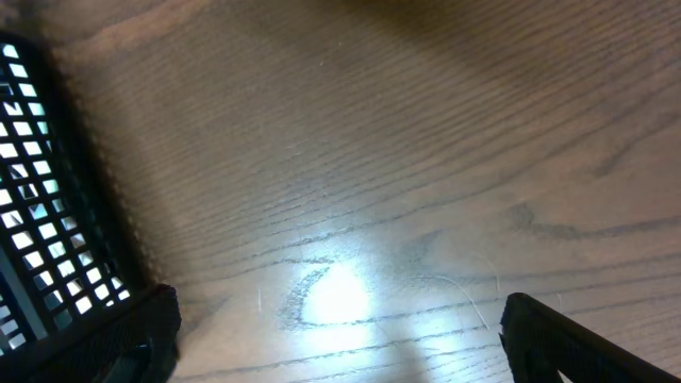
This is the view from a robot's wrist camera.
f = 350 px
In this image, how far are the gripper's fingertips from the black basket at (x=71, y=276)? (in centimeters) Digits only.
19.3
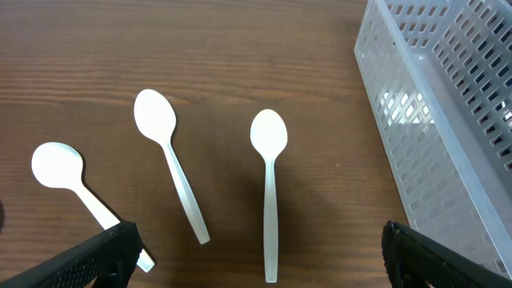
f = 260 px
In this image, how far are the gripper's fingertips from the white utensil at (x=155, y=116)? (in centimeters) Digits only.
20.8
